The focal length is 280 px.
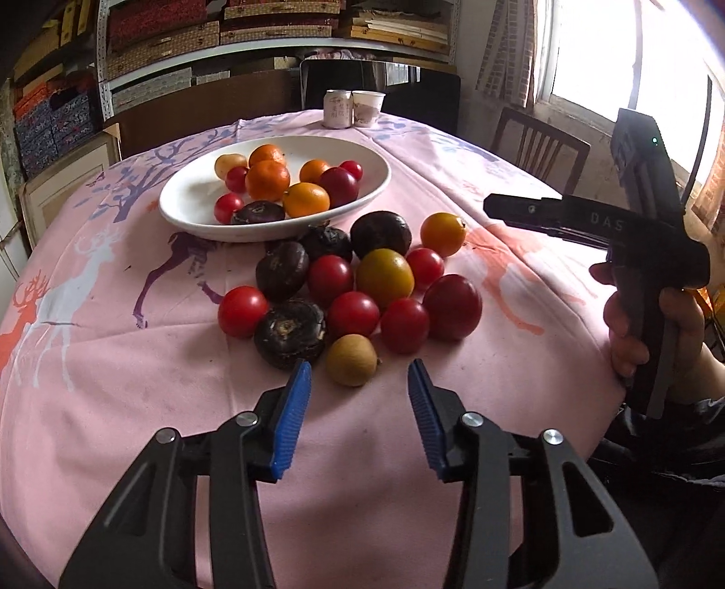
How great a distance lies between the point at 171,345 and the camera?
6.08 inches

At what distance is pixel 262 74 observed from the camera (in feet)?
2.947

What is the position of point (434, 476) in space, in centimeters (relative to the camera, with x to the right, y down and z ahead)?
(3.5, 8.2, 10.6)

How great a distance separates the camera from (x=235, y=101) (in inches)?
36.53

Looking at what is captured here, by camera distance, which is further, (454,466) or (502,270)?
(502,270)

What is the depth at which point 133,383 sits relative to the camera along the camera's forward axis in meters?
0.129

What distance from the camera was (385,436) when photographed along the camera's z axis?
0.123 m

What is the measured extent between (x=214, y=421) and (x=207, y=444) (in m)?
0.069

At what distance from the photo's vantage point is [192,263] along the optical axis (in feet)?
0.687

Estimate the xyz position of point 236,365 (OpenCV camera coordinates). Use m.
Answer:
(-0.072, 0.039, 0.150)

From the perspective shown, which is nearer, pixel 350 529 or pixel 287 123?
pixel 350 529

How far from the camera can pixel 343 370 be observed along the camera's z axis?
0.439ft

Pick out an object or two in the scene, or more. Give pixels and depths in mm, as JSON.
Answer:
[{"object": "plate", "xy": [190, 212], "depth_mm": 247}]

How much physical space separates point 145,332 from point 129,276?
84 mm

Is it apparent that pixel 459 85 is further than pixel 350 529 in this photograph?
Yes

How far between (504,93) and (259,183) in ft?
5.100

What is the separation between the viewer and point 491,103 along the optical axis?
1.188m

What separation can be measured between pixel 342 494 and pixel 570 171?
3.437ft
